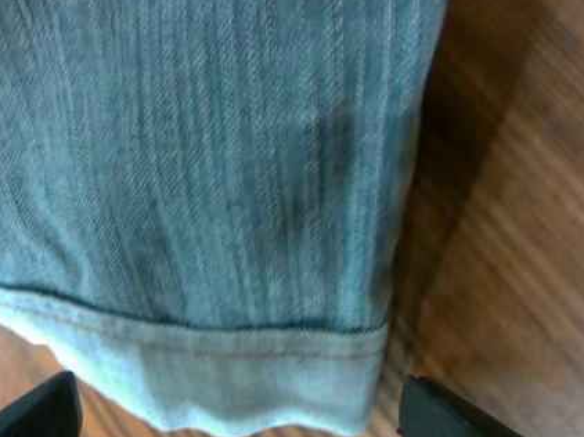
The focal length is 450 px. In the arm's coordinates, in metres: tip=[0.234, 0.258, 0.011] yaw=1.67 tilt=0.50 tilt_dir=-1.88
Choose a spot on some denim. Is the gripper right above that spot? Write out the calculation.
Denim: at (114, 155)
Spot straight below the gripper: (262, 381)
Error right in the image ≈ -0.023 m
Error up in the image ≈ 0.051 m
Image right, in the arm's axes = (cos(yaw), sin(yaw)) = (cos(1.67), sin(1.67)) = (-0.099, 0.995)
Image up, in the arm's axes = (-sin(yaw), cos(yaw)) = (-0.995, -0.099)
Move = error right × image right + error up × image up = -0.023 × (-0.099, 0.995) + 0.051 × (-0.995, -0.099) = (-0.048, -0.028) m
New position = tip + move = (0.234, 0.258) + (-0.048, -0.028) = (0.186, 0.230) m
Distance to move = √((-0.048)² + (-0.028)²) = 0.056 m
Lined up (within 0.02 m)? 0.056 ≥ 0.02, so no
